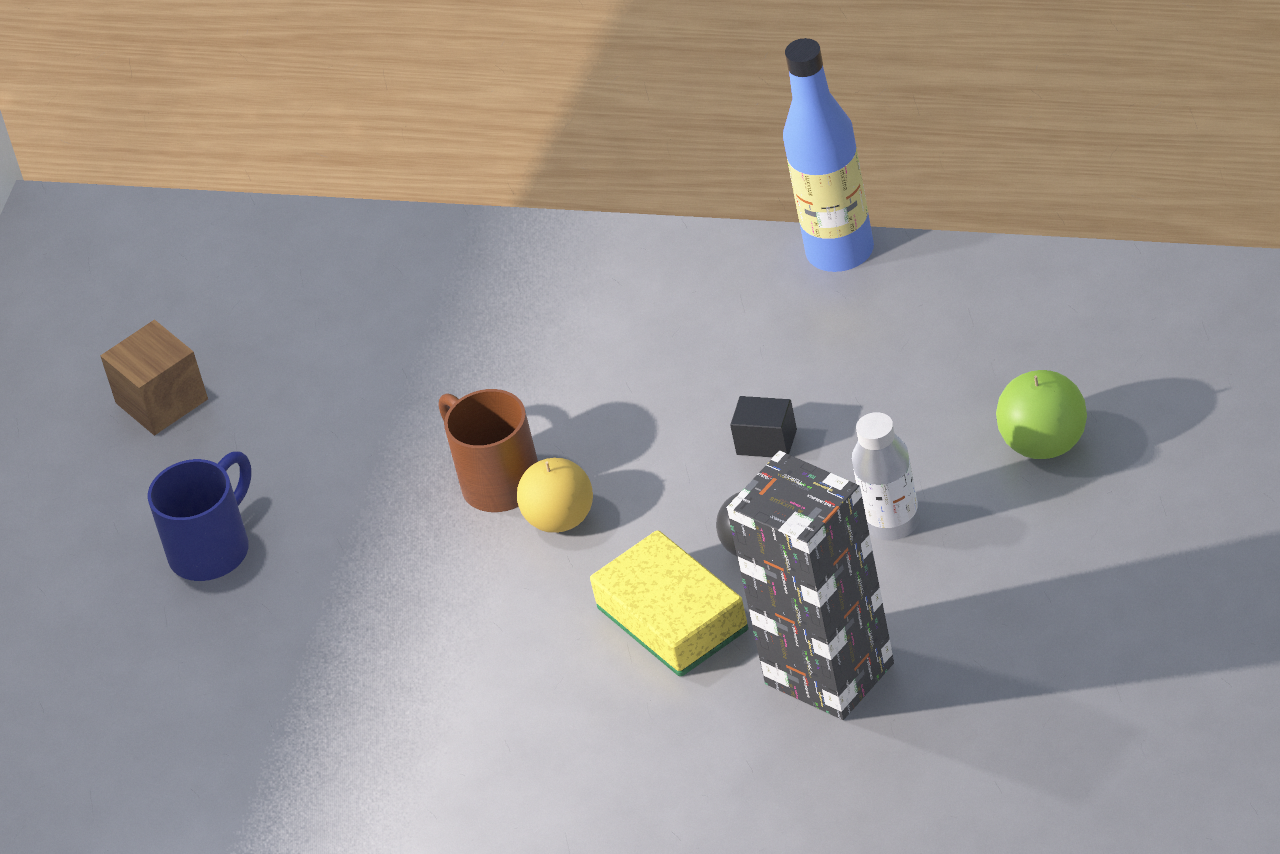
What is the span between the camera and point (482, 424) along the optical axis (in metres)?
4.571

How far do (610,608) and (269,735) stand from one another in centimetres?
29.7

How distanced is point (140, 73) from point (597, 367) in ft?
6.139

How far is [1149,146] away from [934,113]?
0.256 metres

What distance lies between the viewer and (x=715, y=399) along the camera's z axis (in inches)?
181.33

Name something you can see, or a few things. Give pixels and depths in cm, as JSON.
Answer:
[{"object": "mug", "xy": [488, 446], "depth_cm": 449.9}]

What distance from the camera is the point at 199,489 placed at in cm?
457.1

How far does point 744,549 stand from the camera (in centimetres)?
424.8

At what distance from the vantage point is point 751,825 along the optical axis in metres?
4.267

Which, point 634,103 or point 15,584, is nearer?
point 15,584

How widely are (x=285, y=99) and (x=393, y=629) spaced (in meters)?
1.943

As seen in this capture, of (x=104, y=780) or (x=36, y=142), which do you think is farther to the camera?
(x=36, y=142)

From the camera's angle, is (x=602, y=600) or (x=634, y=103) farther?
(x=634, y=103)

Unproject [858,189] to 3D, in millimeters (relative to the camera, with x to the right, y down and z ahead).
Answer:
(187, -203, 4644)

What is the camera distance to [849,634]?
428.6 centimetres

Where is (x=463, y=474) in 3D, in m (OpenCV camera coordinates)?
(-0.148, 0.040, 4.536)

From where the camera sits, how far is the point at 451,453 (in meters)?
4.540

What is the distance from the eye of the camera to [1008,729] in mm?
4294
